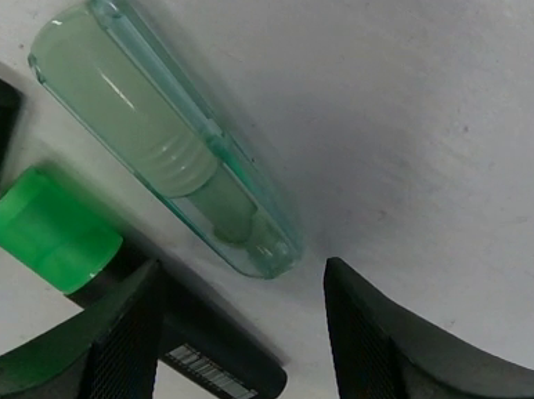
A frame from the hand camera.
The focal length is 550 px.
Operator: Say the depth of the green cap at 38,221.
Robot: 5.7 inches
Operator: How wide does the green cap at 38,221 measure?
Robot: 0.9 inches
Operator: how long is the green cap at 38,221 actually, not in the image
Robot: 1.3 inches
